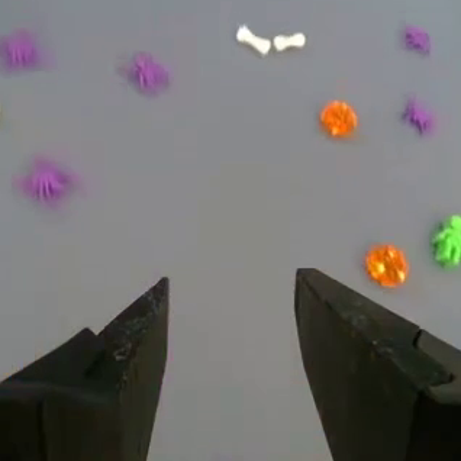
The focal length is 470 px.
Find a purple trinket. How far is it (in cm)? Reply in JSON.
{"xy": [147, 73], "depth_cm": 28.7}
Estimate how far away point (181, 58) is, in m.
0.303
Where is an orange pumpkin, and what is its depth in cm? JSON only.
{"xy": [384, 261], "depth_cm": 26.9}
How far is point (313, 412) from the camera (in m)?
0.223
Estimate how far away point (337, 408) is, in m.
0.081
